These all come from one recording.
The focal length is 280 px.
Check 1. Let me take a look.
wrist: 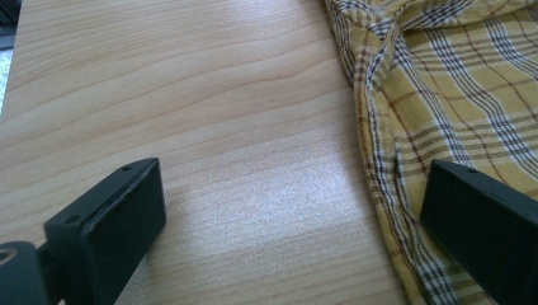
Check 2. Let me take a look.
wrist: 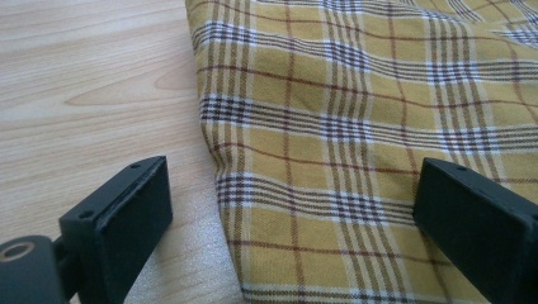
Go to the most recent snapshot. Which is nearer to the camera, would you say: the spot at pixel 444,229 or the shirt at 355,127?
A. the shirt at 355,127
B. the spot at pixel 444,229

B. the spot at pixel 444,229

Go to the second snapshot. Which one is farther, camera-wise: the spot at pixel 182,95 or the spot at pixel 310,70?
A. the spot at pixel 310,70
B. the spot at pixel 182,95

B. the spot at pixel 182,95

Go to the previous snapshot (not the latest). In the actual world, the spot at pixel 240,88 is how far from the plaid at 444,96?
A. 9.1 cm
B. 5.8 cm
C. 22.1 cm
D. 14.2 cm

A. 9.1 cm

